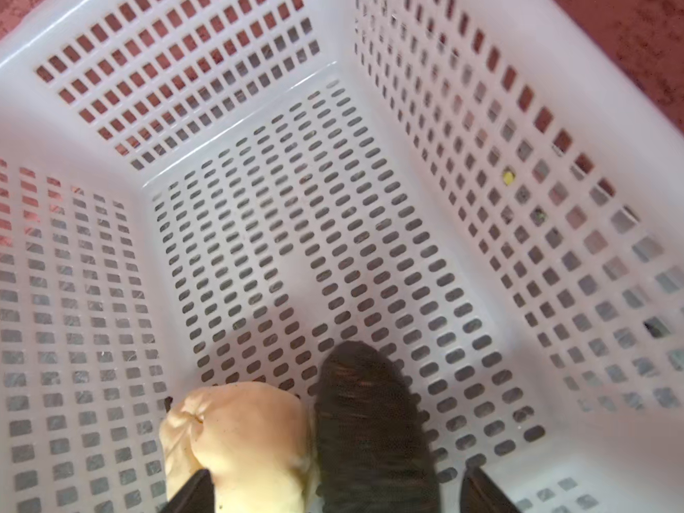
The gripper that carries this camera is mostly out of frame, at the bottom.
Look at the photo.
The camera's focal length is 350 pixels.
Q1. In gripper coordinates, how is the white perforated basket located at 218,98 offset from the fingertips? Measure in centimetres.
A1. 8.5 cm to the left / 9.5 cm up / 22.2 cm forward

Q2. In this picture, the blurred dark oval fruit located at 374,462 is left of the gripper or right?
A2. right

Q3. Please say if the pale beige fruit located at 245,450 is on the left or right of the tool.
A3. left

Q4. Along the tool's pointing axis, how far past the tip is the pale beige fruit located at 245,450? Measure in centimetres.
A4. about 4.5 cm

